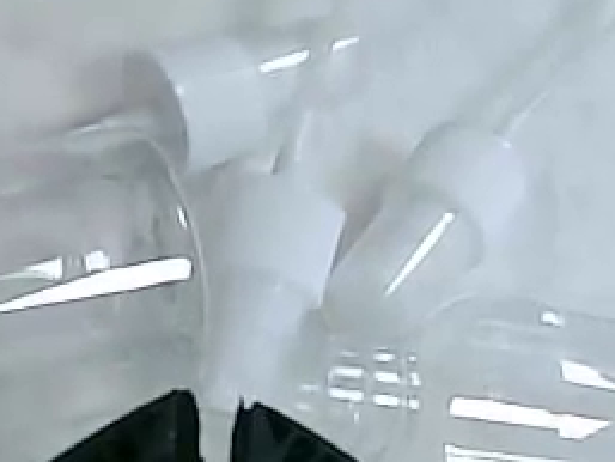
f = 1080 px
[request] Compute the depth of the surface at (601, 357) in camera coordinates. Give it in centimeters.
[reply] Somewhere near 21.2cm.
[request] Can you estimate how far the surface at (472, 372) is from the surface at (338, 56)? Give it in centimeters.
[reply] Around 7.1cm, point to point.
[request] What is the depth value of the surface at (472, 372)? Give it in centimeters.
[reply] 20.0cm or so.
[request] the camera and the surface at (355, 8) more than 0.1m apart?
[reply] Yep
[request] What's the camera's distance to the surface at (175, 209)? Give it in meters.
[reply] Looks like 0.196m.
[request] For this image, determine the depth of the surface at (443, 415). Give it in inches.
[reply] It's 7.7in away.
